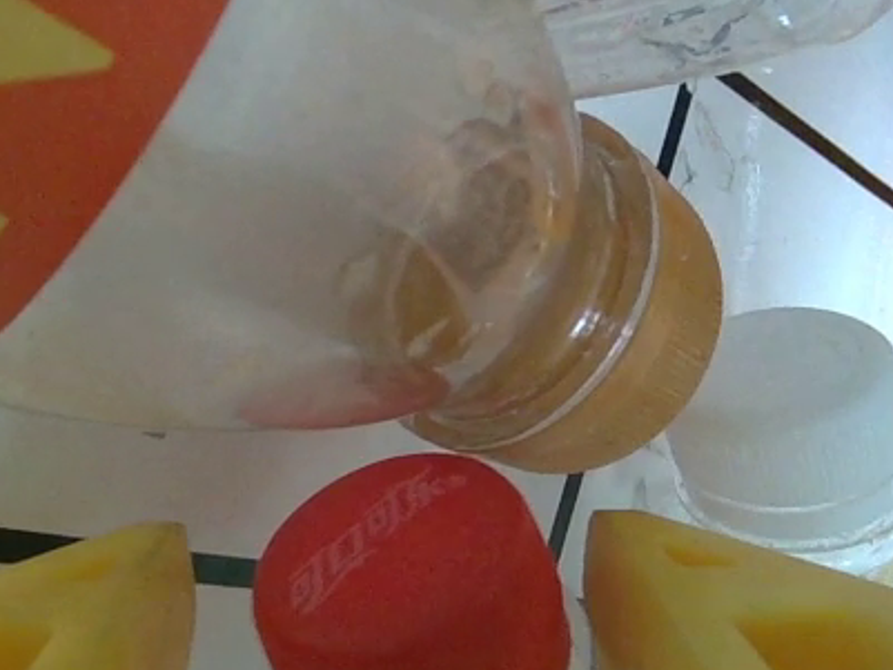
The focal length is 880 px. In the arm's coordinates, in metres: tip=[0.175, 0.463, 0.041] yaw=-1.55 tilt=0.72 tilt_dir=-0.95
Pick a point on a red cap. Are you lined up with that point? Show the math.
Red cap: pixel (410, 595)
Where the gripper would land if lowered vertically: (384, 560)
Gap right in the image ≈ -0.006 m (measured in the arm's xy plane; from this camera angle, the point appears right of the landing spot)
Gap up in the image ≈ 0.002 m
Image right, in the arm's axes = (cos(yaw), sin(yaw)) = (cos(-1.55), sin(-1.55)) = (0.021, -1.000)
Image up, in the arm's axes = (-sin(yaw), cos(yaw)) = (1.000, 0.021)
Move = gap right · image right + gap up · image up = -0.006 · (0.021, -1.000) + 0.002 · (1.000, 0.021) = (0.002, 0.006) m
New position = tip + move = (0.175, 0.463) + (0.002, 0.006) = (0.177, 0.469) m
Distance to move = √(0.002² + 0.006²) = 0.006 m
Lined up (within 0.02 m)? 0.006 < 0.02, so yes
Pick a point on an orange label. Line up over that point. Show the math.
Orange label: pixel (101, 27)
Where the gripper would land if lowered vertically: (384, 560)
Gap right in the image ≈ -0.039 m
Gap up in the image ≈ 0.048 m
Image right, in the arm's axes = (cos(yaw), sin(yaw)) = (cos(-1.55), sin(-1.55)) = (0.021, -1.000)
Image up, in the arm's axes = (-sin(yaw), cos(yaw)) = (1.000, 0.021)
Move = gap right · image right + gap up · image up = -0.039 · (0.021, -1.000) + 0.048 · (1.000, 0.021) = (0.047, 0.040) m
New position = tip + move = (0.175, 0.463) + (0.047, 0.040) = (0.222, 0.503) m
Distance to move = √(0.047² + 0.040²) = 0.062 m
Lined up to begin with (within 0.02 m)? 0.062 ≥ 0.02, so no
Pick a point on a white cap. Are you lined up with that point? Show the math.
White cap: pixel (800, 415)
Where the gripper would land if lowered vertically: (384, 560)
Gap right in the image ≈ 0.053 m
Gap up in the image ≈ 0.009 m
Image right, in the arm's axes = (cos(yaw), sin(yaw)) = (cos(-1.55), sin(-1.55)) = (0.021, -1.000)
Image up, in the arm's axes = (-sin(yaw), cos(yaw)) = (1.000, 0.021)
Move = gap right · image right + gap up · image up = 0.053 · (0.021, -1.000) + 0.009 · (1.000, 0.021) = (0.010, -0.053) m
New position = tip + move = (0.175, 0.463) + (0.010, -0.053) = (0.185, 0.410) m
Distance to move = √(0.010² + (-0.053)²) = 0.054 m
Lined up (within 0.02 m)? 0.054 ≥ 0.02, so no
